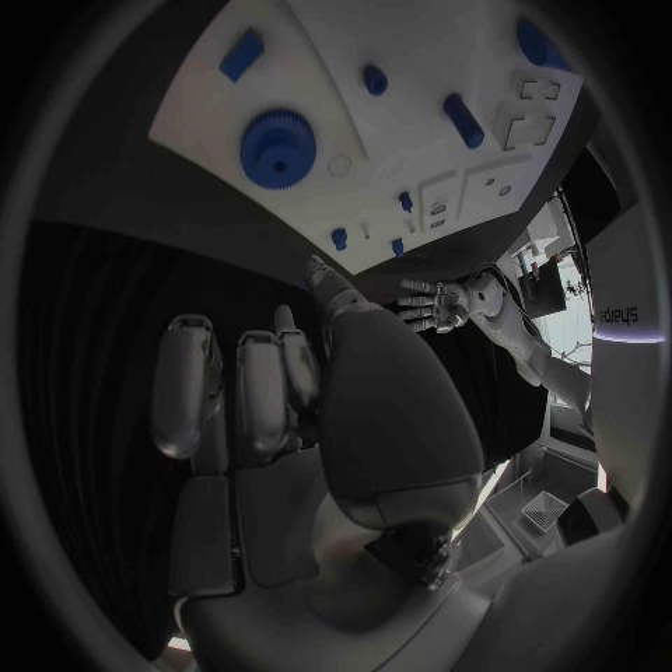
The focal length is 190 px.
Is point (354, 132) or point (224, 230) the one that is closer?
point (354, 132)

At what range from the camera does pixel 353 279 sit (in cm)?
43.6

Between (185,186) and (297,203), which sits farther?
(297,203)

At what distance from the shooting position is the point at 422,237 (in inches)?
12.23

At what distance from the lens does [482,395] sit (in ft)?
3.320

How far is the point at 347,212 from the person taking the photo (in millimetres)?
219

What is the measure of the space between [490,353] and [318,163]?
152.9 cm

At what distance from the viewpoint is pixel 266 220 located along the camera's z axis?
0.200 meters

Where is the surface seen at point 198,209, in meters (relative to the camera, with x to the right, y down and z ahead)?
(-0.138, -0.104, 0.147)

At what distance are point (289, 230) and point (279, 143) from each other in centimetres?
12.6

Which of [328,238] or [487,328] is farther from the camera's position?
[487,328]

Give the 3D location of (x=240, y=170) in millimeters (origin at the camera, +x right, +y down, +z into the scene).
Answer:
(-80, -115, 128)

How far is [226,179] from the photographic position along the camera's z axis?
13.1 centimetres

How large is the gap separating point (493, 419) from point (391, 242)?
55.05 inches

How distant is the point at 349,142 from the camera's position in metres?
0.130

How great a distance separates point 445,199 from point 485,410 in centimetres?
132.0

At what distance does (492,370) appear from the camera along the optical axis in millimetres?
1069

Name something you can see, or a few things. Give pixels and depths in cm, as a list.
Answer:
- blue gear (279, 149): 10.6 cm
